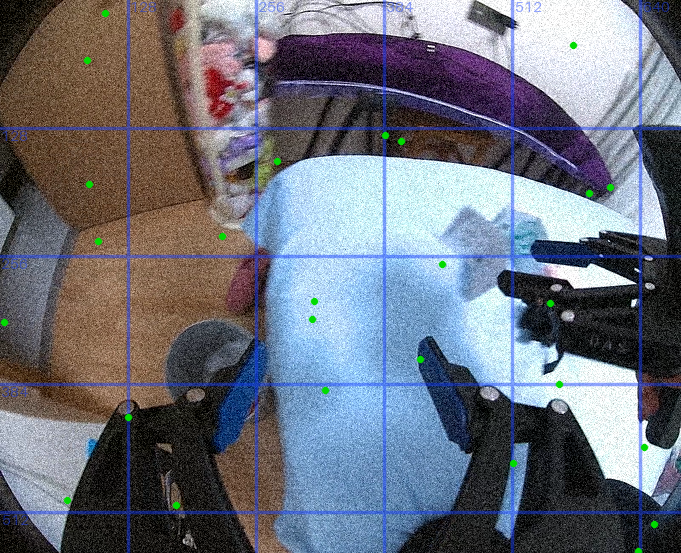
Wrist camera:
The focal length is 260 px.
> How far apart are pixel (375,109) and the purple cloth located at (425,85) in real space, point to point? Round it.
Roughly 16 centimeters.
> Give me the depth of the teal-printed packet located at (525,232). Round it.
Roughly 34 centimeters.
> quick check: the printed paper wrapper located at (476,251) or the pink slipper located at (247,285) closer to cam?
The printed paper wrapper.
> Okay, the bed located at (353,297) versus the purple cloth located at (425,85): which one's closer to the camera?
The bed.
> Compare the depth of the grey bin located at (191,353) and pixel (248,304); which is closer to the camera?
The grey bin located at (191,353).
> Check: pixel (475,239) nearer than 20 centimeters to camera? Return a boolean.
False
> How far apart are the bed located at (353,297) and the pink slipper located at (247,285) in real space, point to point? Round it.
Roughly 53 centimeters.
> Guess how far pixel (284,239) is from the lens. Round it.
Roughly 35 centimeters.
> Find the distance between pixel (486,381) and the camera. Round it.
Roughly 28 centimeters.
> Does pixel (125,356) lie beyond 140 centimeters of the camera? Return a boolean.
False
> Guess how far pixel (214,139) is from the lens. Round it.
Roughly 56 centimeters.
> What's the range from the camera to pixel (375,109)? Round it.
Roughly 49 centimeters.
